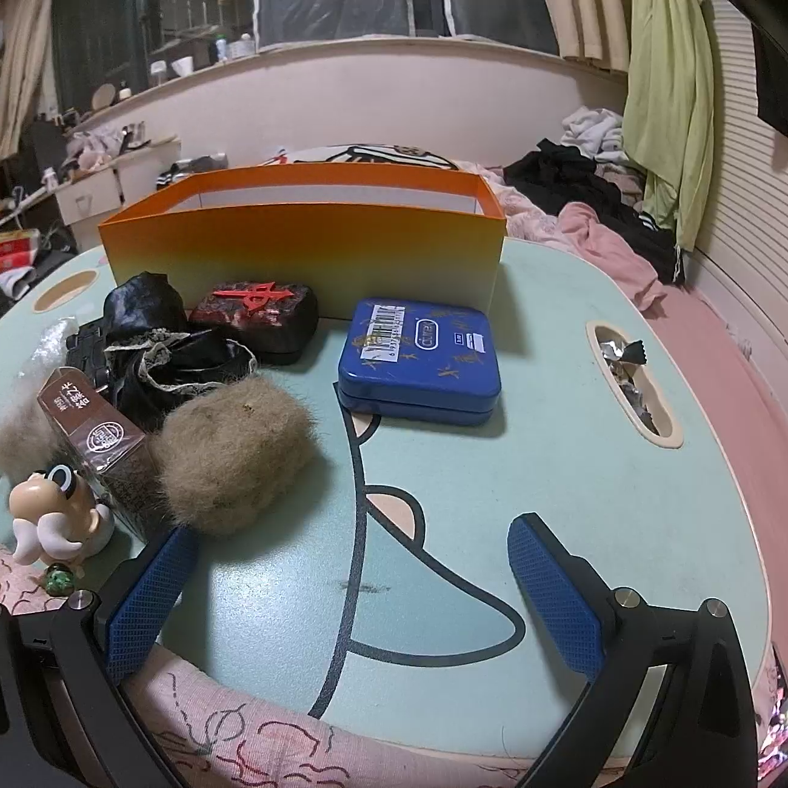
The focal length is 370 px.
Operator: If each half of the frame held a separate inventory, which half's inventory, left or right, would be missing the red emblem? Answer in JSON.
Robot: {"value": "right"}
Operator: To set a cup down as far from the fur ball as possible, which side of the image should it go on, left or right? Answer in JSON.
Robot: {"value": "right"}
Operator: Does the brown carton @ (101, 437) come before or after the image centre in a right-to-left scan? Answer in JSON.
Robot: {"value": "after"}
